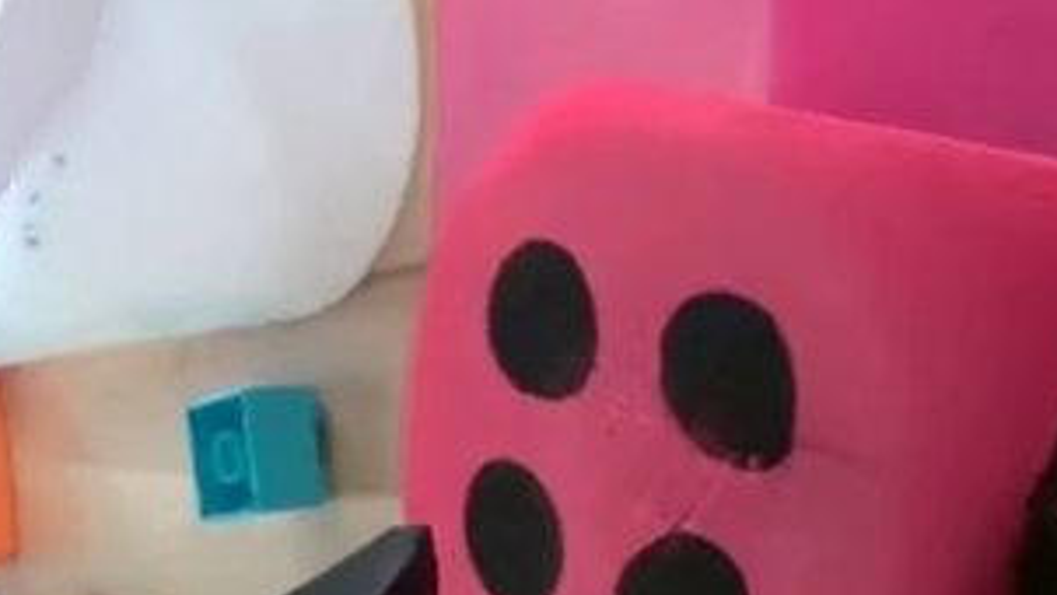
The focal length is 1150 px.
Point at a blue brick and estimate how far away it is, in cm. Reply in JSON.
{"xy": [257, 428], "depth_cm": 28.7}
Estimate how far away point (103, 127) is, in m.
0.205
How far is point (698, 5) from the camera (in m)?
0.207
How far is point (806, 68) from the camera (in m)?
0.195
